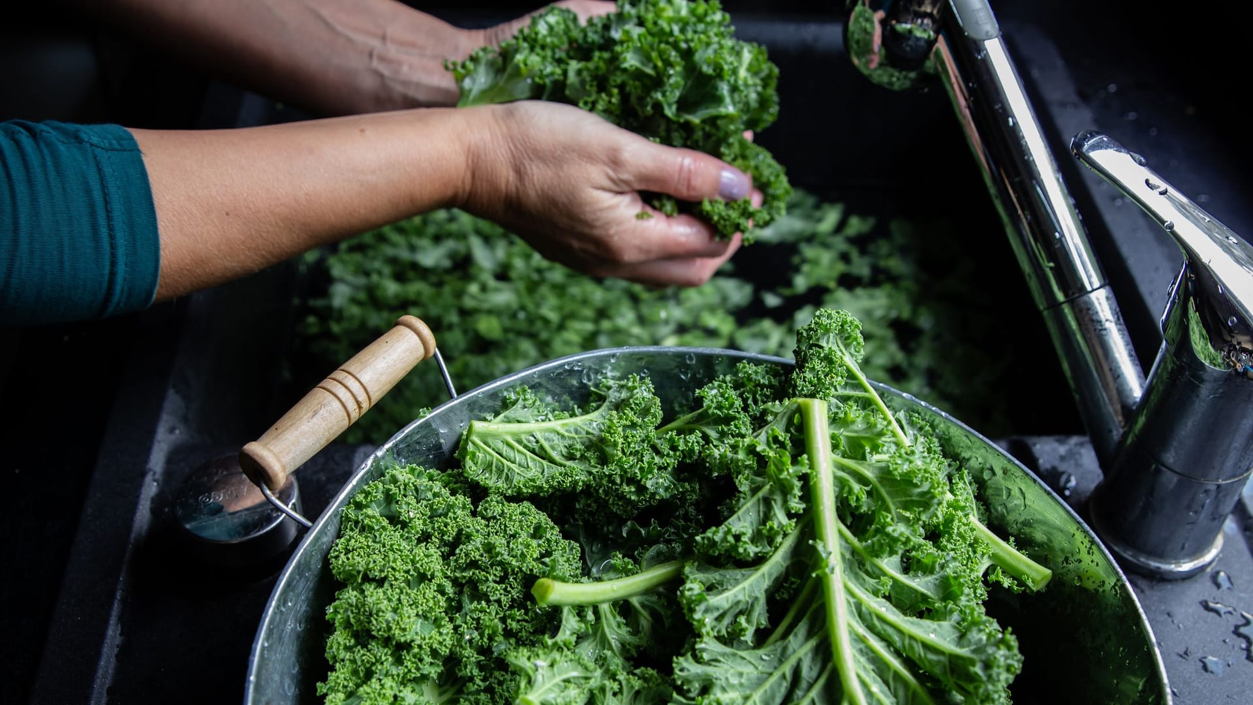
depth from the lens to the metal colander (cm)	51
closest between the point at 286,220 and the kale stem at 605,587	kale stem at 605,587
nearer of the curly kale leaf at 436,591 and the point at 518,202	curly kale leaf at 436,591
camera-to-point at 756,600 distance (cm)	45
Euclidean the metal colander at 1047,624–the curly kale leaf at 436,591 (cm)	26
